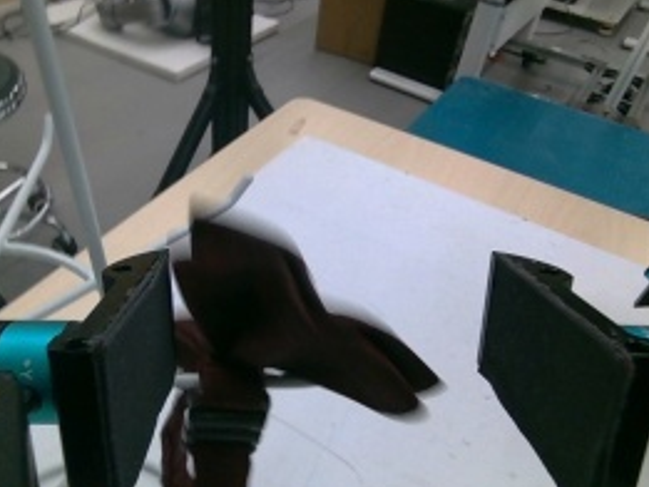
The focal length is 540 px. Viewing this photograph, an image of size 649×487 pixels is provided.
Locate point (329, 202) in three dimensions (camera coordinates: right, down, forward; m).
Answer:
(0.003, -0.040, 0.534)

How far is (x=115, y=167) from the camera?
1.595 meters

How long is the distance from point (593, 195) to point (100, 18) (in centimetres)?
195.4

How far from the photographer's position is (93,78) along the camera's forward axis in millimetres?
1968

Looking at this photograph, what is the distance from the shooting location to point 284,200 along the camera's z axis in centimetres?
52.8

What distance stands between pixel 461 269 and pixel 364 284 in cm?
9.3

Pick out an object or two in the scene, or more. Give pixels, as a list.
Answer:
- dark reddish-brown hair tie (272, 326)

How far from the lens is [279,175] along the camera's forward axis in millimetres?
557

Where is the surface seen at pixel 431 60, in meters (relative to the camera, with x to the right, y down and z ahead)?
(0.404, -0.701, 2.140)

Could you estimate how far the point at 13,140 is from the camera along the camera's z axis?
161.7 centimetres

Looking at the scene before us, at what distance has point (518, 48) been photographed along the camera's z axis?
2.513 m

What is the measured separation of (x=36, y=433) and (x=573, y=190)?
1429mm

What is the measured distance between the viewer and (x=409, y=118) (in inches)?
80.50

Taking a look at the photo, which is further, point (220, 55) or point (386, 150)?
point (220, 55)

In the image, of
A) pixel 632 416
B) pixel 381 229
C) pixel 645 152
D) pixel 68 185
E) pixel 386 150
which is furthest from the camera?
pixel 645 152

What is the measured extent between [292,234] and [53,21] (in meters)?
2.253

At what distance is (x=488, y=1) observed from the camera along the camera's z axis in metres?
1.909

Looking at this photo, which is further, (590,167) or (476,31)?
(476,31)
